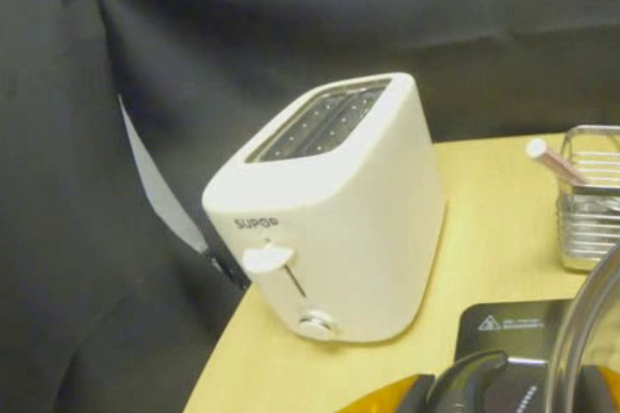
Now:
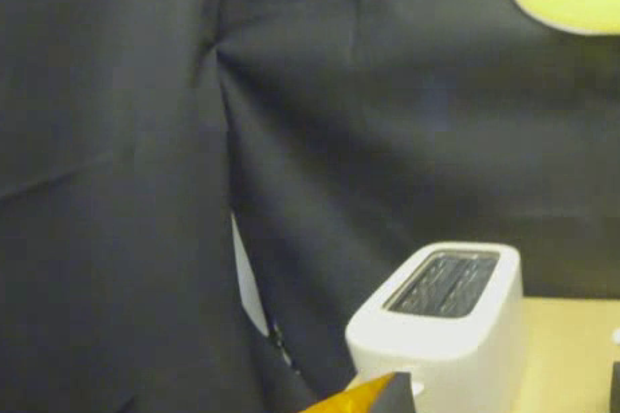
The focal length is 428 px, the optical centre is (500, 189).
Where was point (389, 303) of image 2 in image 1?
[257, 155]
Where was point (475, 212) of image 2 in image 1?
[371, 50]
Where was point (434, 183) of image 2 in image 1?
[322, 34]
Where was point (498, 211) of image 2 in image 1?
[397, 45]
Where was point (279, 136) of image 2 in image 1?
[161, 25]
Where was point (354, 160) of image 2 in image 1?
[236, 29]
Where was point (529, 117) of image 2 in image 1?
out of view
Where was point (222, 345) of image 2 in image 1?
[143, 265]
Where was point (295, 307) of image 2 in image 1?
hidden
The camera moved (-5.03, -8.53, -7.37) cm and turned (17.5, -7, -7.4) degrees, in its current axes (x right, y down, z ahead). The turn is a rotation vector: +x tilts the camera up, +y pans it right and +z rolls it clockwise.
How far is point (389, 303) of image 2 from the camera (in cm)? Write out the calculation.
Same point in image 1: (257, 155)
Lens distortion: too large to triangulate
Depth ~ 40.8 cm
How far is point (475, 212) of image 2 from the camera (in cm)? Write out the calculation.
Same point in image 1: (371, 50)
Lens distortion: too large to triangulate
Depth ~ 67.9 cm
